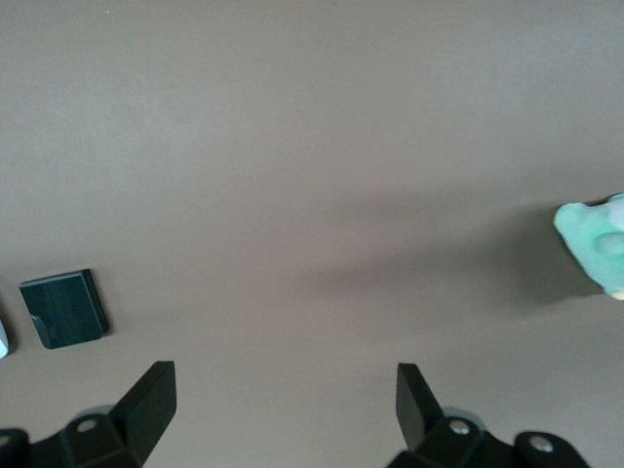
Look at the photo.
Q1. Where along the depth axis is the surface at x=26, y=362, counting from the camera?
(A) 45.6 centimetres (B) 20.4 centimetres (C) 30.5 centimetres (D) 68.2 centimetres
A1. (A)

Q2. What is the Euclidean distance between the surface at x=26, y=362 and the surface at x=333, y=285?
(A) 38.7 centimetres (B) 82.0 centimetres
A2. (A)

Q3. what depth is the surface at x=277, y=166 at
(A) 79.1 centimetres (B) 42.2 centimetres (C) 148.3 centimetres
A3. (B)

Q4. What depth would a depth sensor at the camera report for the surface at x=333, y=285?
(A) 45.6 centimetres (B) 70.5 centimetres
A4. (A)

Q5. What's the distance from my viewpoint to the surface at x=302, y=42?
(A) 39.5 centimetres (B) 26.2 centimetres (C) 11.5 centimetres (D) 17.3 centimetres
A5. (A)

